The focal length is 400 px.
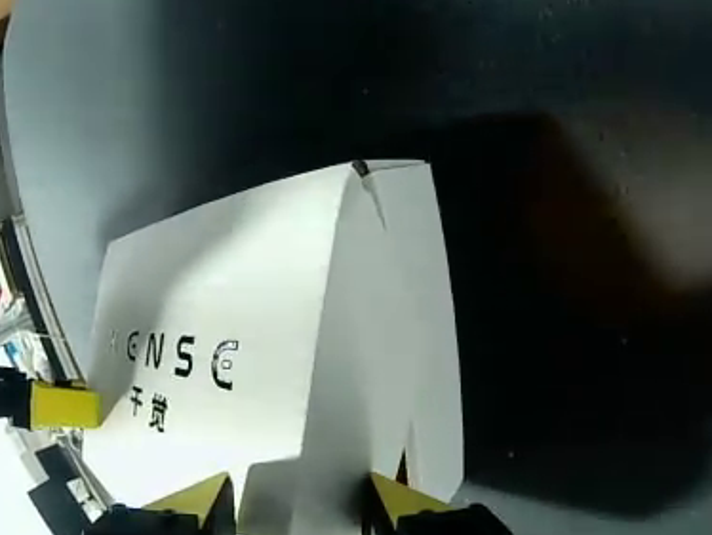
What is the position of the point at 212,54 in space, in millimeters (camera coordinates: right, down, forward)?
(-69, -114, 178)

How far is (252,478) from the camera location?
0.10 meters

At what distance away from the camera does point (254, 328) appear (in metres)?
0.11

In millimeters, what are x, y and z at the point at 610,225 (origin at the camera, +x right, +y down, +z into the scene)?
(80, -16, 107)

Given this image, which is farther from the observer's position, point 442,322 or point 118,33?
point 118,33

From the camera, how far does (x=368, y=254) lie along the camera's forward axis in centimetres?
11.0

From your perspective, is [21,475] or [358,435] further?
[21,475]

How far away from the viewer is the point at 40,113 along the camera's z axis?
1.183 ft

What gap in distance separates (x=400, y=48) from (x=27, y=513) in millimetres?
3642

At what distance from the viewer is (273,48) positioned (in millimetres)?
158

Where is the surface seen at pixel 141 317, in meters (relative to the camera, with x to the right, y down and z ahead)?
(-0.099, 0.021, 0.167)

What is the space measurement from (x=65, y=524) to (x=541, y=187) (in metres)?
3.52

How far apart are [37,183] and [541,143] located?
611mm

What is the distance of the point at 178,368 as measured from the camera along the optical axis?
131 millimetres

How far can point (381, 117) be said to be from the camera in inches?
5.60

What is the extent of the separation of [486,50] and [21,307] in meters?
1.46

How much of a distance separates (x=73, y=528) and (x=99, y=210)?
3268 mm

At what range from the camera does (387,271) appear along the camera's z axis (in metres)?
0.12

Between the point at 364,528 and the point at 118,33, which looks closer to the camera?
the point at 364,528

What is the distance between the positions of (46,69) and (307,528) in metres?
0.51

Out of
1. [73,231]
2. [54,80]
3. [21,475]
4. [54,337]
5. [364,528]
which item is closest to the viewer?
[364,528]

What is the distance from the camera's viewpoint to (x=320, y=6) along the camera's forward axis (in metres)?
0.14

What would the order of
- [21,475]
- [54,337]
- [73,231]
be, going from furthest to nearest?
1. [21,475]
2. [54,337]
3. [73,231]
